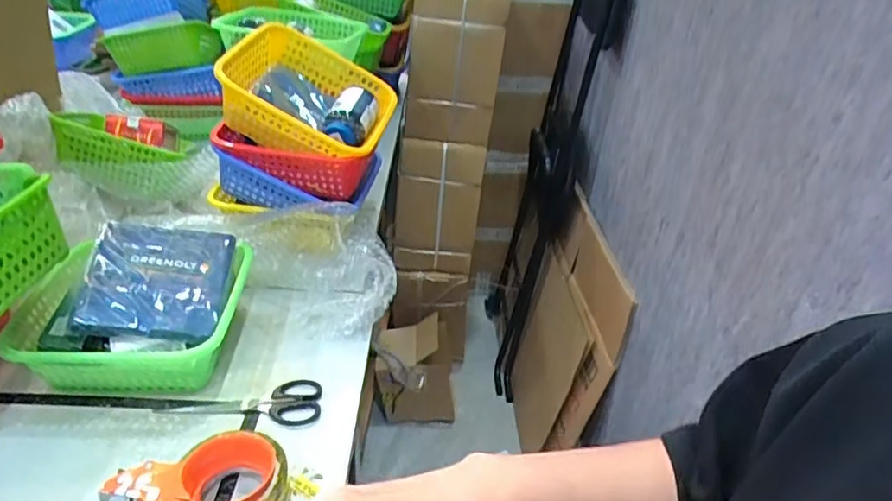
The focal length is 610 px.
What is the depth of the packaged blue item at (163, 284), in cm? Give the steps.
Opposite edges: (83, 276), (229, 292)
True size parallel to the image plane ≈ 16.8 cm
Size in the image = √((229 − 83)² + (292 − 276)²) = 147 px
Distance from the camera = focal length × true size / size in the image = 610 × 16.8 / 147 = 69.7 cm
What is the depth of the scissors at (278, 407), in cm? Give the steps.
Opposite edges: (154, 412), (314, 380)
True size parallel to the image plane ≈ 18.3 cm
Size in the image = √((314 − 154)² + (412 − 380)²) = 163 px
Distance from the camera = focal length × true size / size in the image = 610 × 18.3 / 163 = 68.5 cm
